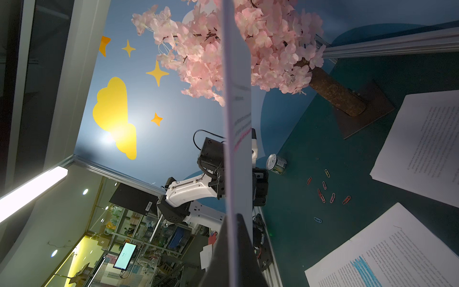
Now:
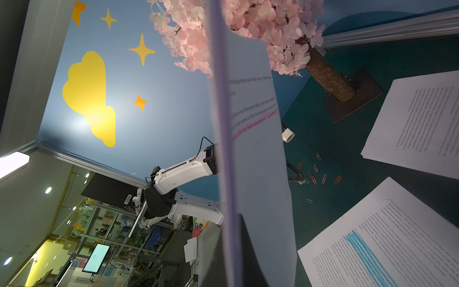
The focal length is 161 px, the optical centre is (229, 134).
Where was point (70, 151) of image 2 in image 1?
[100, 163]
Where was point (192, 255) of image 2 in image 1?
[207, 263]
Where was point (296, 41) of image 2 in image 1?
[295, 65]
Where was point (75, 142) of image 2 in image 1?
[104, 155]
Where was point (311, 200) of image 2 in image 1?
[319, 219]
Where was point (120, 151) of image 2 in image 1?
[141, 163]
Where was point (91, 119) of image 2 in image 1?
[116, 136]
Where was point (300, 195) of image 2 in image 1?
[309, 212]
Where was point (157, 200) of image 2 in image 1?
[170, 211]
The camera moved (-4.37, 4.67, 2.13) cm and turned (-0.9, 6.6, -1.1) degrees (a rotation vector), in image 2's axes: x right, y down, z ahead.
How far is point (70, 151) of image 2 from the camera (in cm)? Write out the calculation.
Same point in image 1: (100, 163)
Lens distortion: small
With the camera's turn undone = (100, 163) rotated by (0.9, -6.6, 1.1) degrees = (66, 160)
Disparity in y = 160 − 151 = 9 px, too small to triangulate
Depth ≈ 78.0 cm
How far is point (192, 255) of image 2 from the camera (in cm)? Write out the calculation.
Same point in image 1: (207, 263)
Lens distortion: small, but non-square pixels can throw off triangulation
Depth ≈ 100.5 cm
